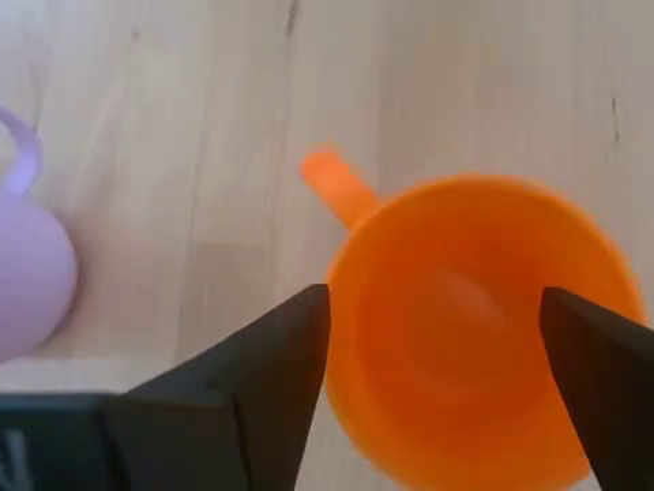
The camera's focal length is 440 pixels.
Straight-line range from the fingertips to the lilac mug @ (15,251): 17.5 centimetres.
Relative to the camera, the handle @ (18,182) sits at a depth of 19.8 centimetres.
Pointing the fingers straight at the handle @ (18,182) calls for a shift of 18.0 centimetres left and 1.3 centimetres up.
